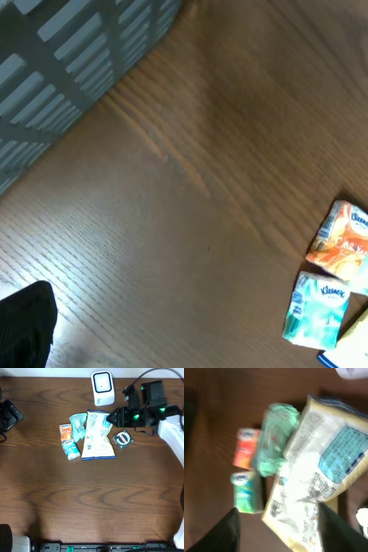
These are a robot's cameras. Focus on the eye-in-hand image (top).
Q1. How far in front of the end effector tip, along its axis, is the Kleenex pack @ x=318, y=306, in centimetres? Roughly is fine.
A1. 18 centimetres.

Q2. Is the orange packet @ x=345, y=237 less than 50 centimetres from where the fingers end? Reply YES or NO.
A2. YES.

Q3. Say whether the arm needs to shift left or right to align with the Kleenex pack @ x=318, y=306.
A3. Right.

